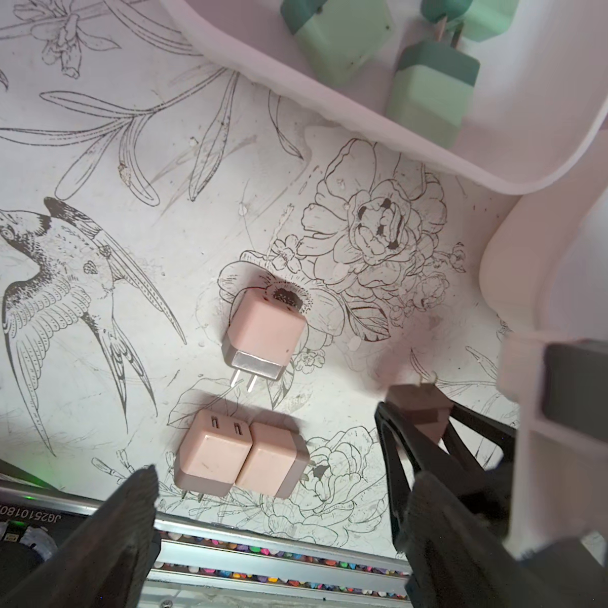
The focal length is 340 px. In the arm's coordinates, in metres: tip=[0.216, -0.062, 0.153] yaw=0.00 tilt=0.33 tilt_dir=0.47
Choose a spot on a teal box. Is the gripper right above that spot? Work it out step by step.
Teal box: at (434, 79)
Going straight down, the gripper lands at: (222, 308)
Error right in the image ≈ 0.120 m
Error up in the image ≈ 0.125 m
Image right, in the arm's axes = (cos(yaw), sin(yaw)) = (cos(0.00), sin(0.00)) = (1.000, 0.000)
Image up, in the arm's axes = (-sin(yaw), cos(yaw)) = (0.000, 1.000)
Move = error right × image right + error up × image up = 0.120 × (1.000, 0.000) + 0.125 × (0.000, 1.000) = (0.120, 0.125) m
Goal = tip + move = (0.216, -0.062) + (0.120, 0.125) = (0.336, 0.063) m
Distance to move = √(0.120² + 0.125²) = 0.173 m
Lined up (within 0.02 m)? 0.173 ≥ 0.02, so no
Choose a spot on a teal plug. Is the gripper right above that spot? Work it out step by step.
Teal plug: at (340, 30)
Going straight down, the gripper lands at: (222, 308)
Error right in the image ≈ 0.063 m
Error up in the image ≈ 0.142 m
Image right, in the arm's axes = (cos(yaw), sin(yaw)) = (cos(0.00), sin(0.00)) = (1.000, 0.000)
Image up, in the arm's axes = (-sin(yaw), cos(yaw)) = (0.000, 1.000)
Move = error right × image right + error up × image up = 0.063 × (1.000, 0.000) + 0.142 × (0.000, 1.000) = (0.063, 0.142) m
Goal = tip + move = (0.216, -0.062) + (0.063, 0.142) = (0.279, 0.080) m
Distance to move = √(0.063² + 0.142²) = 0.155 m
Lined up (within 0.02 m)? 0.155 ≥ 0.02, so no
